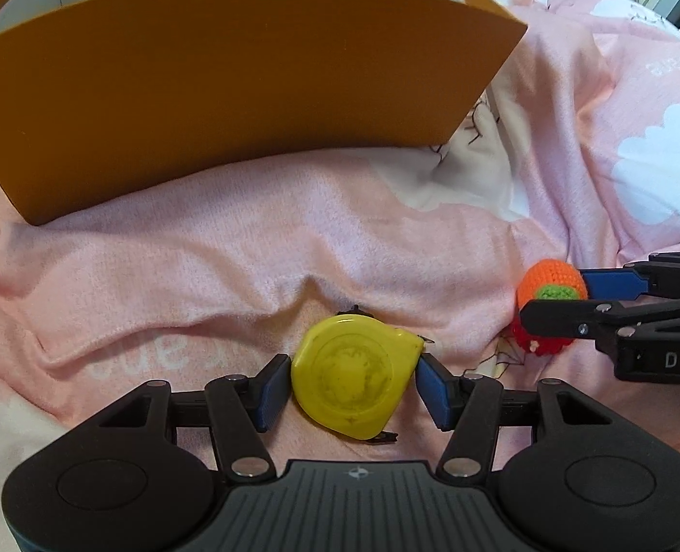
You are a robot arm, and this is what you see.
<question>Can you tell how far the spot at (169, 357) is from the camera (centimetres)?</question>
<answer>~13.1 cm.</answer>
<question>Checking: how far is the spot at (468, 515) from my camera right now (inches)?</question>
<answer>~1.8 in.</answer>
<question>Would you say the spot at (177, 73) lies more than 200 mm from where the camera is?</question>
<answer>No.</answer>
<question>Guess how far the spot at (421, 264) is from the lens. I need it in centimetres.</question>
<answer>~18.0 cm.</answer>
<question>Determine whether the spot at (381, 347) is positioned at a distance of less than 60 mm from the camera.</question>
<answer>No.</answer>
